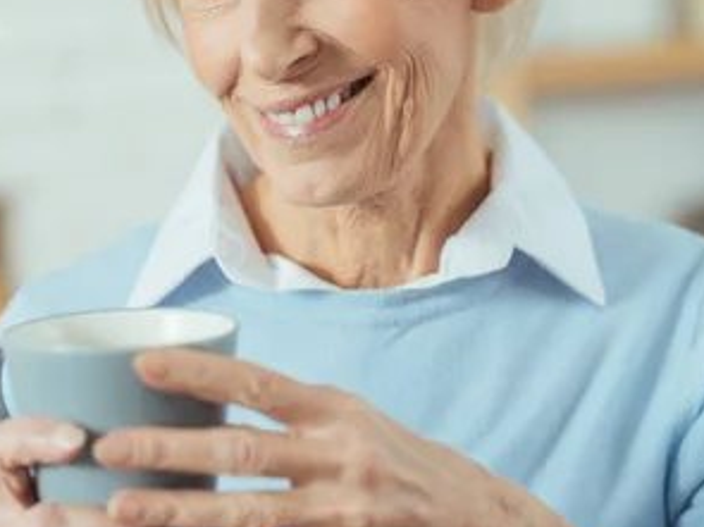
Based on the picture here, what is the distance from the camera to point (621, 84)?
3712 millimetres

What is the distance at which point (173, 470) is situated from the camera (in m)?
0.92

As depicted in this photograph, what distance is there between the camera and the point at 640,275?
54.6 inches

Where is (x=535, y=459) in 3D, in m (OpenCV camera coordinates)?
(0.12, 0.13, 1.33)

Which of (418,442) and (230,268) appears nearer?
(418,442)

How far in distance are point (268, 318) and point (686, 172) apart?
2.49 meters

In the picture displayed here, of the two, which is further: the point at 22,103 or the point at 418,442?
the point at 22,103

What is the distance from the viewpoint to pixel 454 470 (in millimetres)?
1014

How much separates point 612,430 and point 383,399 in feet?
0.51

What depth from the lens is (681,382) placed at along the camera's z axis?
1335 mm

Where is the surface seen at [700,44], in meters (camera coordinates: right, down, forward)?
(0.62, -0.39, 3.53)

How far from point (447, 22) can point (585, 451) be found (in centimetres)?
30

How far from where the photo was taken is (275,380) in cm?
92

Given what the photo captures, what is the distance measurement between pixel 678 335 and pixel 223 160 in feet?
1.17

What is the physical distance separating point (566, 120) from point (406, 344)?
94.7 inches

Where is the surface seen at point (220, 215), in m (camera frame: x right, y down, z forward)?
(-0.09, -0.03, 1.38)

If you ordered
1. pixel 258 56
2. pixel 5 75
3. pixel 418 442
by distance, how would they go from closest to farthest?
pixel 418 442, pixel 258 56, pixel 5 75

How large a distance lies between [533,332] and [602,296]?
0.18ft

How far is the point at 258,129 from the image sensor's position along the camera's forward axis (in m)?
1.29

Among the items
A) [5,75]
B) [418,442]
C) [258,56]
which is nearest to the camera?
[418,442]

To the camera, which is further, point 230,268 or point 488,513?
point 230,268

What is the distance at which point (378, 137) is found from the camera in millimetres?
1290

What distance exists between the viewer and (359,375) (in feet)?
4.37
